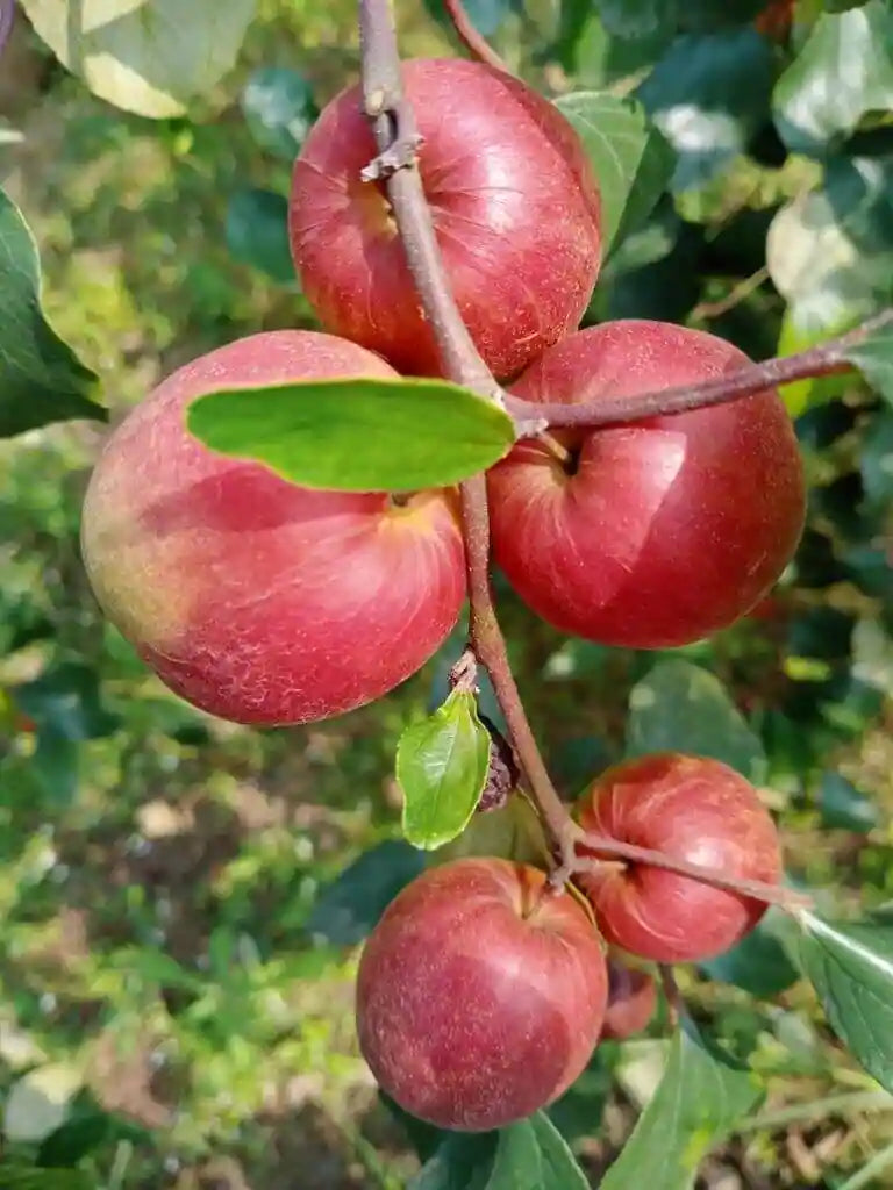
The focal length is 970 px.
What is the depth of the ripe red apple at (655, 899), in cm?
14.7
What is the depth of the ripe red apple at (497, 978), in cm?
13.7
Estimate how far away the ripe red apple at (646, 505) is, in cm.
11.3
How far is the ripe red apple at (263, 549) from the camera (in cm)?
10.5
